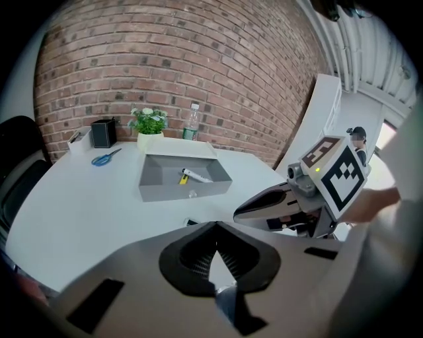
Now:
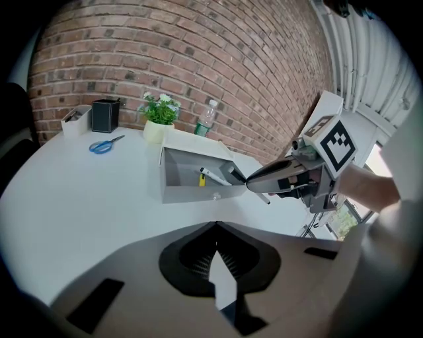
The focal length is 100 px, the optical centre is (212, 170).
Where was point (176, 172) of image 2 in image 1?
[159, 175]
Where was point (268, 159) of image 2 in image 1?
[270, 154]
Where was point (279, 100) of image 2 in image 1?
[270, 91]
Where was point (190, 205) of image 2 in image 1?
[168, 203]
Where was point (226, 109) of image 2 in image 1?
[213, 110]
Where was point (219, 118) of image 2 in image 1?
[208, 119]
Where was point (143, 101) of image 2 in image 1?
[132, 116]
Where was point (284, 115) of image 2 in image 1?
[279, 105]
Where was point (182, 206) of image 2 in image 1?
[160, 203]
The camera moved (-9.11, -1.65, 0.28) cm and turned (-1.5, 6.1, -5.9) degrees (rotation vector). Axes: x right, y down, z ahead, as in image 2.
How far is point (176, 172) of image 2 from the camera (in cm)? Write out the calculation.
Match in image 1: (159, 175)
Lens distortion: too large to triangulate
Depth by eye ≈ 26.7 cm
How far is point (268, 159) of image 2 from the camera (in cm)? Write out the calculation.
Match in image 1: (270, 154)
Lens distortion: too large to triangulate
Depth by eye ≈ 107.6 cm
